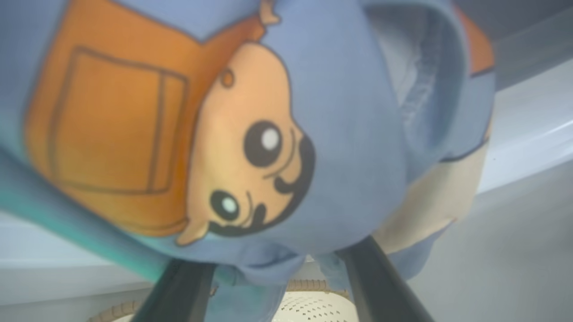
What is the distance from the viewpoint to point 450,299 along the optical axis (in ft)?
1.153

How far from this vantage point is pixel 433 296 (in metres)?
0.350

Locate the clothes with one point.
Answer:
(349, 134)

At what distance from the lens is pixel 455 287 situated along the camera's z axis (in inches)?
14.18
